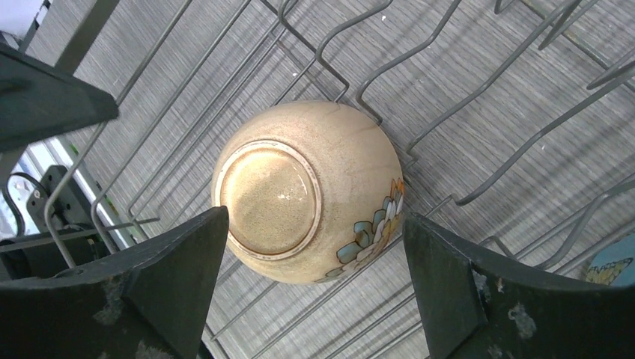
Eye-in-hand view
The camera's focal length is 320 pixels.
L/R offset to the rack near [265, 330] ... 4.0 cm to the left
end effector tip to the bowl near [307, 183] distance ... 1.9 cm
